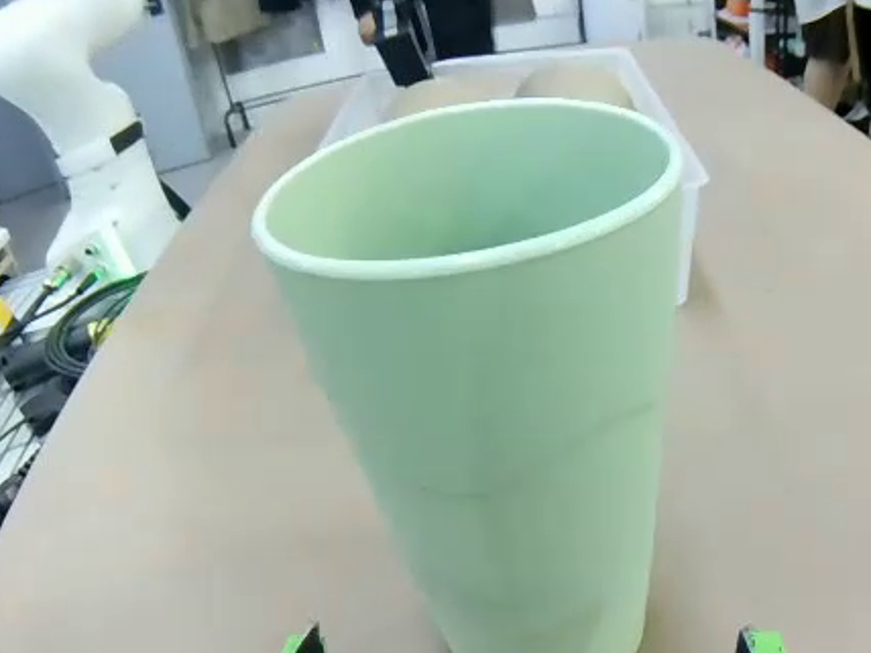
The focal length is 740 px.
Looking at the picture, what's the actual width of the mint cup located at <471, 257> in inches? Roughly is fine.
3

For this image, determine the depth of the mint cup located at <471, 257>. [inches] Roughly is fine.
4

